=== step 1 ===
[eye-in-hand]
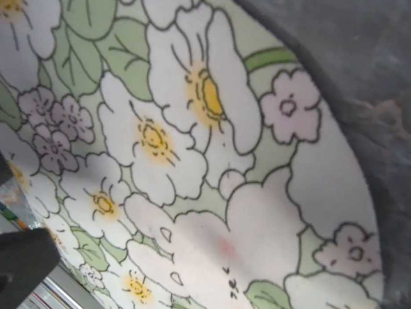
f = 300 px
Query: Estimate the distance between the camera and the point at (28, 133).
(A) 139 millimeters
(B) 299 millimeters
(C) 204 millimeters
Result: (A) 139 millimeters
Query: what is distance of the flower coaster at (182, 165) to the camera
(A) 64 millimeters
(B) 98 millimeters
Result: (B) 98 millimeters
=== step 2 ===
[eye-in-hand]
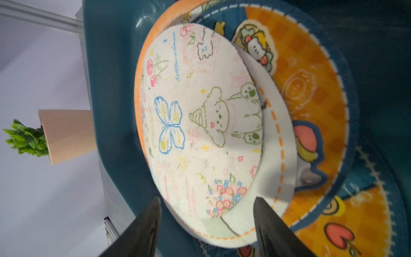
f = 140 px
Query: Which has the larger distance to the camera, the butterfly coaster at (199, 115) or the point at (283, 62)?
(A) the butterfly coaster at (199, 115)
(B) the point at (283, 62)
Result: (A) the butterfly coaster at (199, 115)
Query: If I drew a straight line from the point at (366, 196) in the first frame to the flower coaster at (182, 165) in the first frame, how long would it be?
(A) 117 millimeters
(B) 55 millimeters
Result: (B) 55 millimeters
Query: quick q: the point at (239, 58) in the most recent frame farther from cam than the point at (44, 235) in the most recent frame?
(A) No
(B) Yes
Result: (A) No
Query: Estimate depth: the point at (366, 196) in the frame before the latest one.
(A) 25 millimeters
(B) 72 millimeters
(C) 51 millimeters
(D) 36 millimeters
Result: (B) 72 millimeters
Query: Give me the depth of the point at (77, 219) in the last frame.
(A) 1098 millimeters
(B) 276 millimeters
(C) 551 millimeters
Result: (C) 551 millimeters
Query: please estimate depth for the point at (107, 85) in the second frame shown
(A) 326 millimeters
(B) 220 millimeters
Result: (B) 220 millimeters
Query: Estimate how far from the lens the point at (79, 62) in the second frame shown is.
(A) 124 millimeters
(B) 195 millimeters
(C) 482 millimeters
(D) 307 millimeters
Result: (C) 482 millimeters
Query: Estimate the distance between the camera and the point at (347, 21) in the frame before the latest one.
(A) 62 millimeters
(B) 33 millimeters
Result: (A) 62 millimeters
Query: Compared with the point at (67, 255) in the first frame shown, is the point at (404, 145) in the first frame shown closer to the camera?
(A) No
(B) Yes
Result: (B) Yes
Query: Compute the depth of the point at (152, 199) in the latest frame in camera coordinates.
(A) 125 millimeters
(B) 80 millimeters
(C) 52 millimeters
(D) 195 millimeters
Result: (D) 195 millimeters
